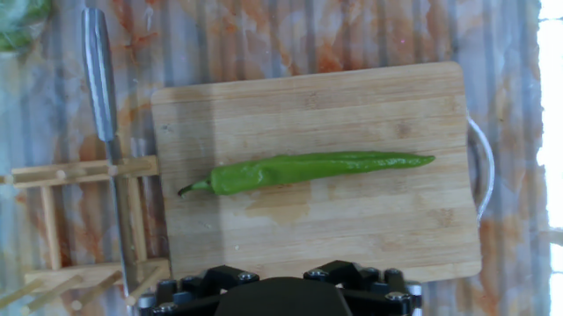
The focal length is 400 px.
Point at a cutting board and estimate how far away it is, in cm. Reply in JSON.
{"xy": [388, 219], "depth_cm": 43.6}
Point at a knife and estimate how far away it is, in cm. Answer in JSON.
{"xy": [98, 69], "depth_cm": 34.5}
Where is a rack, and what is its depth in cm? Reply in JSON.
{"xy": [47, 282], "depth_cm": 44.1}
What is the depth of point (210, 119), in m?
0.431
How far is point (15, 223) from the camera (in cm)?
44.8
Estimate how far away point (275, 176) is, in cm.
40.4
